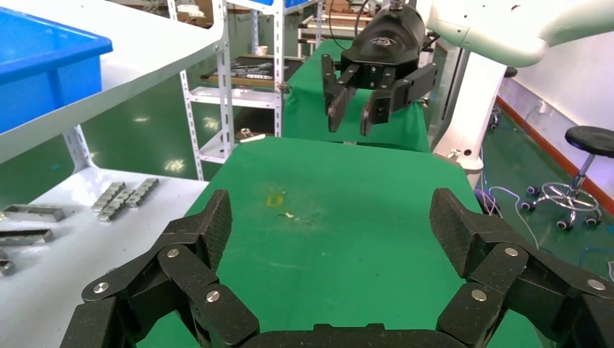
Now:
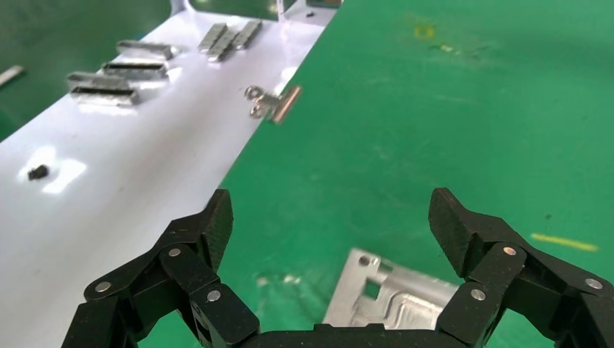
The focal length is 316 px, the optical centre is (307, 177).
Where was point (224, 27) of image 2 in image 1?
[120, 186]
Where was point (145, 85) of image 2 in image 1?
[26, 251]
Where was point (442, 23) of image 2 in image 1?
[290, 192]
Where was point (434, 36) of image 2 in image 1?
[281, 204]
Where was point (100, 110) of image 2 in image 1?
out of view
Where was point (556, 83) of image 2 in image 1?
[362, 244]
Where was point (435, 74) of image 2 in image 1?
[274, 241]
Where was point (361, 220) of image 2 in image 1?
out of view
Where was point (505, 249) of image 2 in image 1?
on the gripper
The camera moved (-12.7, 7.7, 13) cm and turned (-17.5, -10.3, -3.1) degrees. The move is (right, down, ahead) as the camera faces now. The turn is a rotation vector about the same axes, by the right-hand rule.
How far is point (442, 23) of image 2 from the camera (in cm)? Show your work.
Match in image 1: (290, 192)
Lens distortion: small
Corrected for the turn = (290, 192) rotated by (17.5, 10.3, 3.1) degrees = (350, 94)
Parallax in x = 350 - 442 = -92 px
Pixels from centre = 350 - 307 = 43 px
Depth = (focal length × move right - pixels from centre × move ahead) / parallax = (316 × (-12.7) - 43 × 13) / (-92) = (-4013.2 - 559) / (-92) = -4572.2 / (-92) = 49.7 cm
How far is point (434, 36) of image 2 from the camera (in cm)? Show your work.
Match in image 1: (281, 204)
Lens distortion: small
Corrected for the turn = (281, 204) rotated by (17.5, 10.3, 3.1) degrees = (340, 106)
Parallax in x = 340 - 434 = -94 px
Pixels from centre = 340 - 307 = 33 px
Depth = (focal length × move right - pixels from centre × move ahead) / parallax = (316 × (-12.7) - 33 × 13) / (-94) = (-4013.2 - 429) / (-94) = -4442.2 / (-94) = 47.3 cm
